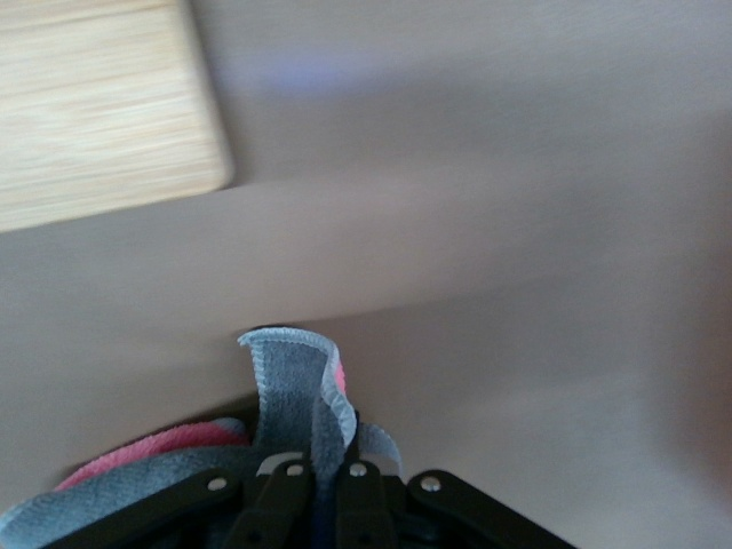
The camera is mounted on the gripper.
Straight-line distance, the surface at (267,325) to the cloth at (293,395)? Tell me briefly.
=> Roughly 1.2 inches.
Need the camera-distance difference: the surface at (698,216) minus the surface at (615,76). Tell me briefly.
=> My estimate is 1.0 inches.
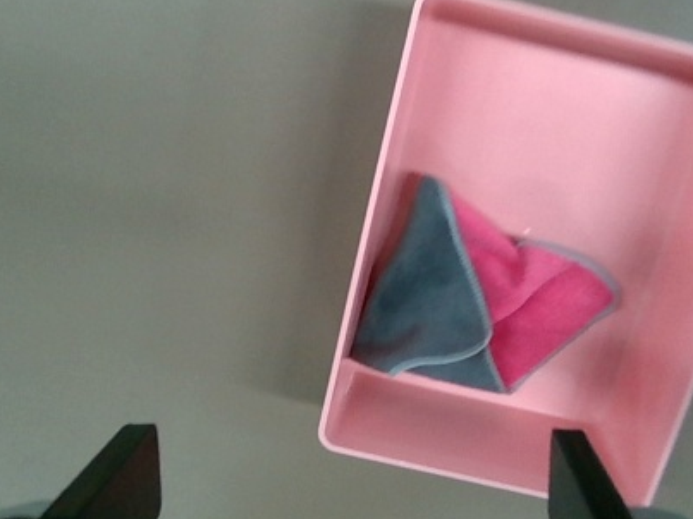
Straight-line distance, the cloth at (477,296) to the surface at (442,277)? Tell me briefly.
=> Roughly 1.2 inches.
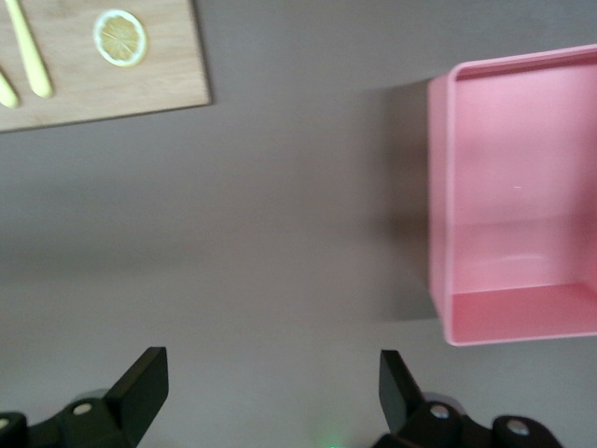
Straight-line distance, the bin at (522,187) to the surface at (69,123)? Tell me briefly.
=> Roughly 23.5 inches.
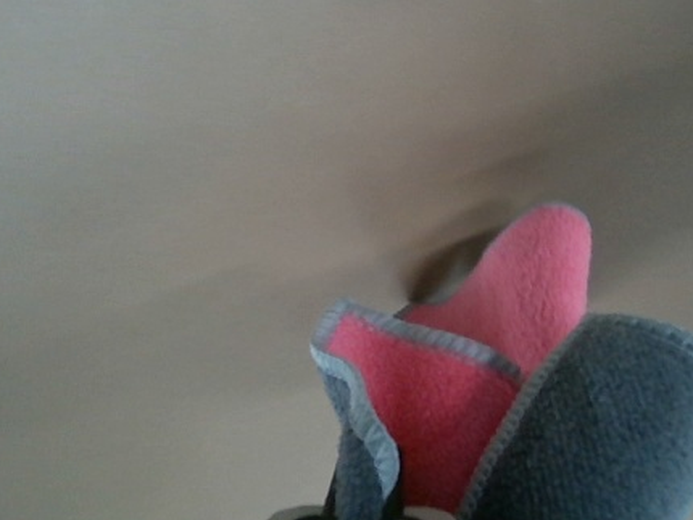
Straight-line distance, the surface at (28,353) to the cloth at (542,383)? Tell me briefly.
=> Roughly 11.0 inches.
